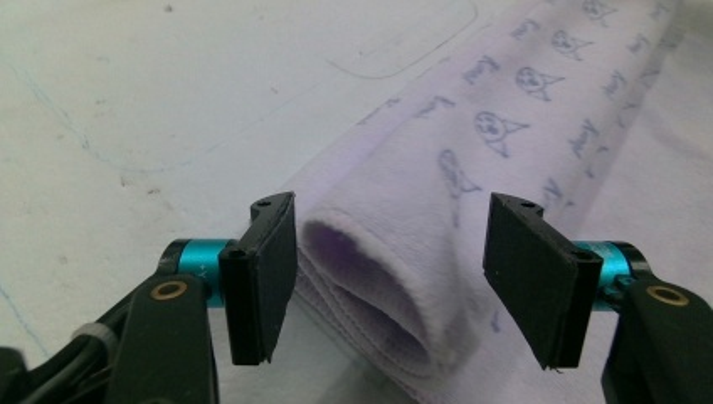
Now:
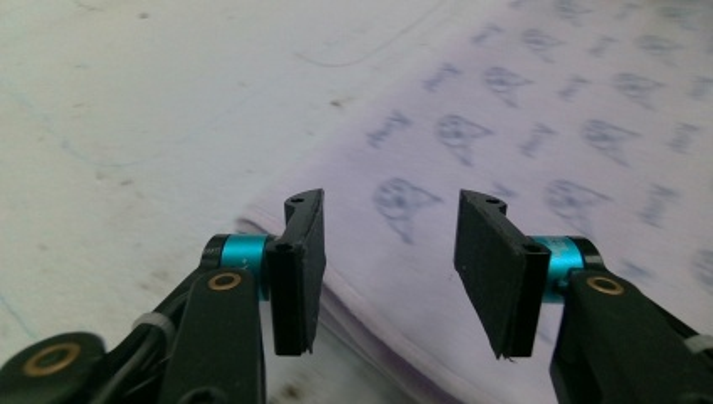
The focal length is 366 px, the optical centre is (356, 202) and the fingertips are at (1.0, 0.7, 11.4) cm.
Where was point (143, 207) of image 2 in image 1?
[172, 220]
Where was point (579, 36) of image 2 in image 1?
[606, 36]
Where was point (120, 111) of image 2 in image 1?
[145, 112]
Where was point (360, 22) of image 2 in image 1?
[393, 30]
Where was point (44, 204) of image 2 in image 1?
[64, 210]
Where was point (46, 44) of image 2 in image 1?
[64, 32]
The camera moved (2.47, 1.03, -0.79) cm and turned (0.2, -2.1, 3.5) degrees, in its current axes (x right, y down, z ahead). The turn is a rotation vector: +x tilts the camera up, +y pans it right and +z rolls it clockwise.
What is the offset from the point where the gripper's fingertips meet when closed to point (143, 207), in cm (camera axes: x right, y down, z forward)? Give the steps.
In image 1: (172, 220)
Lens distortion: small
Without the rotation = (172, 220) rotated by (-0.2, 2.1, -3.5) degrees = (190, 232)
Parallax in x = 190 - 143 = 47 px
Pixels from centre = 190 - 356 = -166 px
Depth = (focal length × move right - pixels from centre × move ahead) / parallax = (366 × 2.47 - (-166) × (-0.79)) / 47 = (904.02 - 131.14) / 47 = 772.88 / 47 = 16.4 cm
Right of the camera = (x - centre x) × depth / focal length = (143 - 356) × 16.4 / 366 = -9.5 cm
Down from the camera = (y - centre y) × depth / focal length = (207 - 202) × 16.4 / 366 = 0.2 cm
From the fingertips = (right, down, depth) - fingertips = (-9.5, 0.2, 16.4) - (1.0, 0.7, 11.4) = (-10.5, -0.5, 5.0) cm
Between the fingers? no
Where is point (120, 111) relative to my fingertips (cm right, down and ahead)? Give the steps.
In image 1: (145, 112)
Lens distortion: small
Without the rotation = (145, 112) rotated by (-0.2, 2.1, -3.5) degrees = (158, 128)
Parallax in x = 158 - 120 = 38 px
Pixels from centre = 158 - 356 = -198 px
Depth = (focal length × move right - pixels from centre × move ahead) / parallax = (366 × 2.47 - (-198) × (-0.79)) / 38 = (904.02 - 156.42) / 38 = 747.6 / 38 = 19.7 cm
Right of the camera ≈ -12.9 cm
Down from the camera ≈ -4.9 cm
From the fingertips = (right, down, depth) - fingertips = (-12.9, -4.9, 19.7) - (1.0, 0.7, 11.4) = (-13.9, -5.6, 8.3) cm
Between the fingers? no
